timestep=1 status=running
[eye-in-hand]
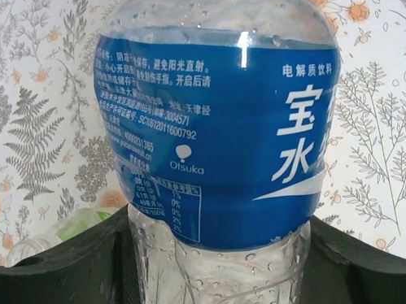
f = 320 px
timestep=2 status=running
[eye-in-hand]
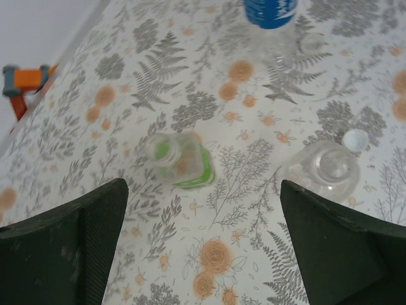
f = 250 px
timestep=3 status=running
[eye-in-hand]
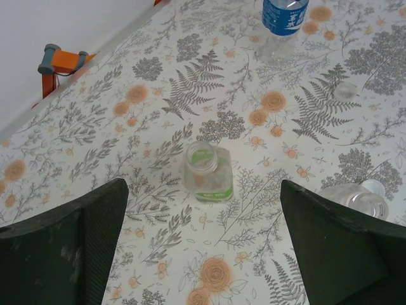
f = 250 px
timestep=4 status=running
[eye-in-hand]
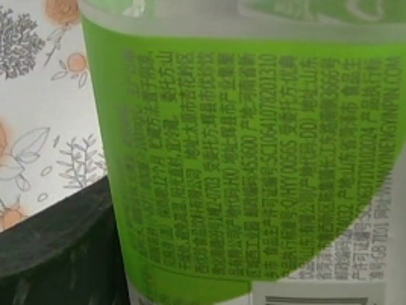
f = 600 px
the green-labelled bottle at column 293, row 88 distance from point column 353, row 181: 13 millimeters.
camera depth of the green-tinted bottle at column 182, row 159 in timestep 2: 261 millimeters.
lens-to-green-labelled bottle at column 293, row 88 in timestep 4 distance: 62 millimeters.
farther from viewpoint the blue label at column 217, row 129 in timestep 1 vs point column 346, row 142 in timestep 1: Point column 346, row 142 in timestep 1.
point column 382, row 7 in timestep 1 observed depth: 320 millimeters.
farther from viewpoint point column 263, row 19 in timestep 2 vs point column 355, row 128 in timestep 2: Point column 355, row 128 in timestep 2.
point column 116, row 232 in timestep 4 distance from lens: 97 millimeters.
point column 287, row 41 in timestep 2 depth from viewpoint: 403 millimeters.
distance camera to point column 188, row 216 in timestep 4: 75 millimeters.
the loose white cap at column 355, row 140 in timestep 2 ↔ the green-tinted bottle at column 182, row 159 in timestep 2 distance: 245 millimeters.
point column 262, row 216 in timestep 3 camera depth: 368 millimeters.
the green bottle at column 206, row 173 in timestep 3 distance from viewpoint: 256 millimeters.
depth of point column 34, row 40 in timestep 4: 395 millimeters.
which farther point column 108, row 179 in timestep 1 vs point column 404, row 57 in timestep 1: Point column 108, row 179 in timestep 1.
